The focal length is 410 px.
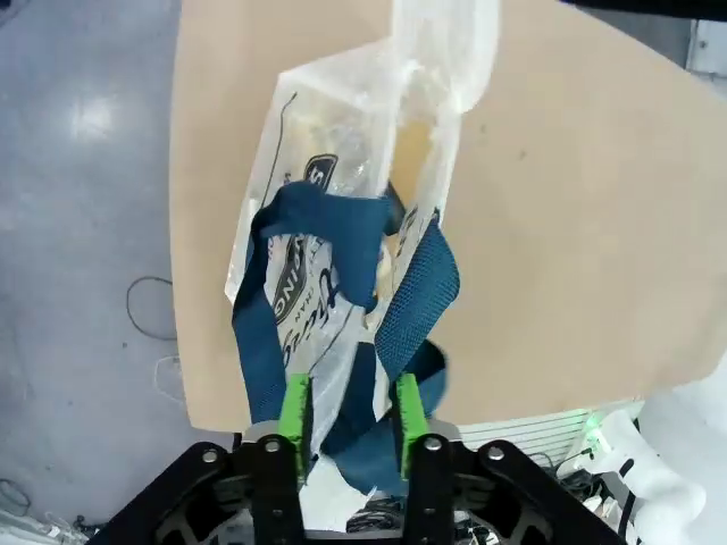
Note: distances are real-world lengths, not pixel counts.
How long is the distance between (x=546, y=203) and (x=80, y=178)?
4.347ft

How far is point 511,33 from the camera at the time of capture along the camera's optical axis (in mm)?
387

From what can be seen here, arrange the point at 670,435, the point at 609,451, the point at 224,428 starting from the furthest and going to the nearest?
the point at 670,435
the point at 609,451
the point at 224,428

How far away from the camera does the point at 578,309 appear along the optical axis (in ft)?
1.830

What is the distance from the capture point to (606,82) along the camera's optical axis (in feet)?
1.393

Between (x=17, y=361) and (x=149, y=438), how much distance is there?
0.639m

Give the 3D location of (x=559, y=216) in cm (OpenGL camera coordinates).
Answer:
(26.7, 8.5, -48.8)

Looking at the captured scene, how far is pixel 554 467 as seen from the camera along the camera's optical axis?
0.996 m

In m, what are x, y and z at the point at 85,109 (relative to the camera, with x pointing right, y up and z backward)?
(-0.872, 0.559, -1.058)

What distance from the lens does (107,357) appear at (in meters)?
1.309

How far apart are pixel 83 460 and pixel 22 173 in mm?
1219

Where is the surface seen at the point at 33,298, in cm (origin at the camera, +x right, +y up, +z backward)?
(-116.4, -6.1, -117.6)

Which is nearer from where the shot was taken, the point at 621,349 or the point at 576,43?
the point at 576,43

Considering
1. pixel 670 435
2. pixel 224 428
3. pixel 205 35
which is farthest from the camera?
pixel 670 435

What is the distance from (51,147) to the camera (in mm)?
1065

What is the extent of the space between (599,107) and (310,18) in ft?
1.229

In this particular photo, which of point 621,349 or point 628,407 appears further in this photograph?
point 628,407

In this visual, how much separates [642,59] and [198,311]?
26.66 inches

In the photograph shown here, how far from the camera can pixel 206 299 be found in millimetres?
444

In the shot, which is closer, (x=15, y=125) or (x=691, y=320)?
(x=691, y=320)

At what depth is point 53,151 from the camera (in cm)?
107.1

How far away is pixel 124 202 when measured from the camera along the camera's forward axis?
116.4 cm

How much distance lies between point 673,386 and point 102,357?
5.766 ft
